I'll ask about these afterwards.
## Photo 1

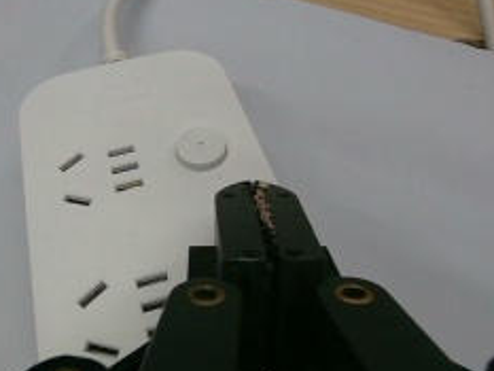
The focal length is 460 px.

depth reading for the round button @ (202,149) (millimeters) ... 129
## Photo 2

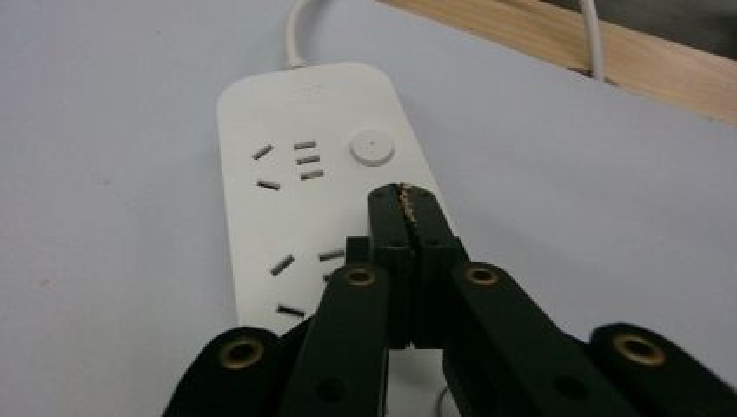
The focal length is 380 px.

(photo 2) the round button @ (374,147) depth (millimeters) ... 128
